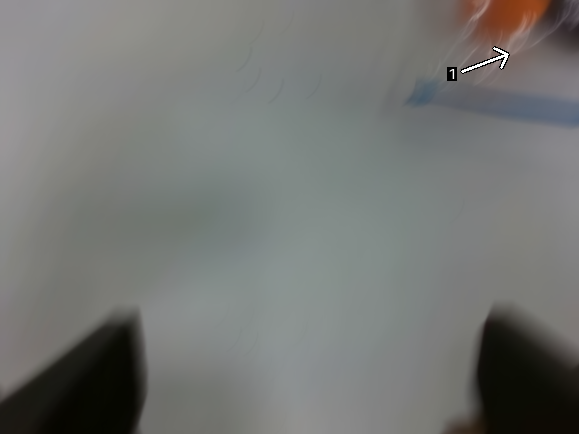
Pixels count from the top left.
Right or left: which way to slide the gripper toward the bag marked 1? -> Right
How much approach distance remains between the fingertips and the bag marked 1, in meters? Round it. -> 0.38 m
